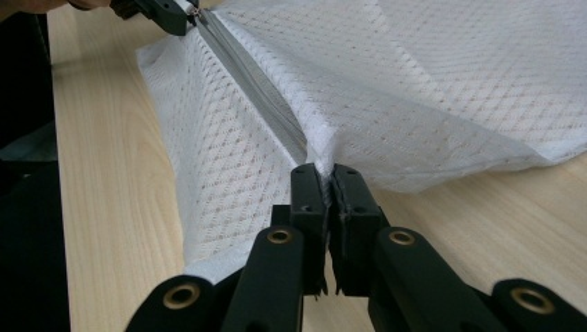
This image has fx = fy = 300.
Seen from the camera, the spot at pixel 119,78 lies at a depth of 29 cm.
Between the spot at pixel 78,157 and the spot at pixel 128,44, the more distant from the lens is the spot at pixel 128,44.
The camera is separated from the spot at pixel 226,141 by 16 cm.
